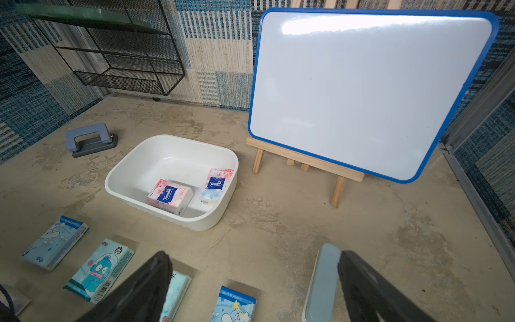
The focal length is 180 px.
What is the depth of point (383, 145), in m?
0.285
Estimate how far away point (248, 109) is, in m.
0.640
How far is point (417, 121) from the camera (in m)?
0.258
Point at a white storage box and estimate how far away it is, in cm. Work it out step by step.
Pixel: (117, 172)
Endpoints: (157, 217), (187, 138)
Apparent size = √((187 - 157)² + (217 - 138)²) = 85 px
Physical size ≈ 17.6 cm
Distance = focal length × physical size / apparent size = 180 × 17.6 / 85 = 37.3 cm
